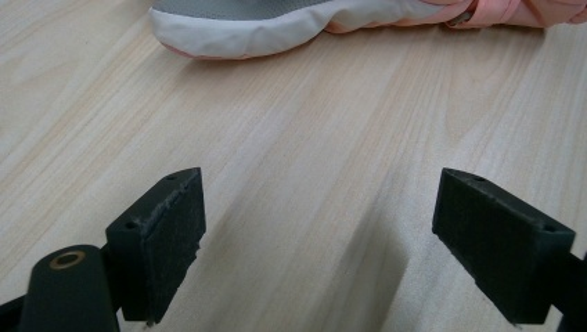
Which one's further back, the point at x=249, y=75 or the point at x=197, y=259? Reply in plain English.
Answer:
the point at x=249, y=75
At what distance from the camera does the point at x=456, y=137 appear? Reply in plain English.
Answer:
13.5 cm from the camera.
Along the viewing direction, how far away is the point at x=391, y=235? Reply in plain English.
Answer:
Around 11.7 cm.
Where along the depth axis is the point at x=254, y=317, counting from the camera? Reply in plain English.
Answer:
Maybe 10.4 cm.
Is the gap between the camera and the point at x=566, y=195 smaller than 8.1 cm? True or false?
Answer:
false
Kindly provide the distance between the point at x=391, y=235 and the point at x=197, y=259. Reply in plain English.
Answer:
~7.4 cm
